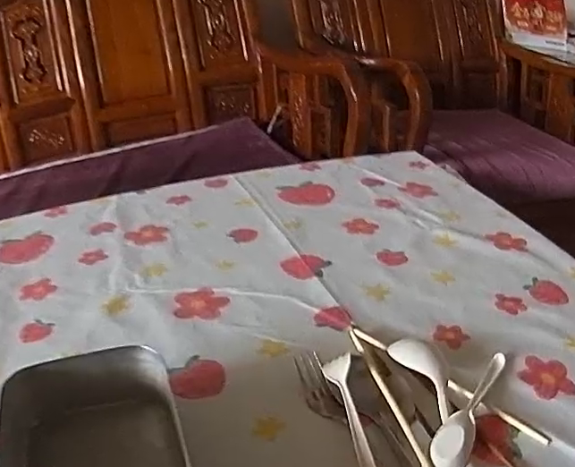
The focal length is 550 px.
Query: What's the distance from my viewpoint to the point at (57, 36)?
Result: 1257 mm
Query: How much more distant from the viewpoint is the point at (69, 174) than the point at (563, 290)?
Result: 623 mm
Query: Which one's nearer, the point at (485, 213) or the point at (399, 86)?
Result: the point at (485, 213)
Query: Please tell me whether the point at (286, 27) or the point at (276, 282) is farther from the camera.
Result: the point at (286, 27)
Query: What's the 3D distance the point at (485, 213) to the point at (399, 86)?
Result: 486 mm
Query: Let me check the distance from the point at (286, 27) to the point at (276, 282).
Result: 1148 mm
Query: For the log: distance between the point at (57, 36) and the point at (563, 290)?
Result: 1252 mm
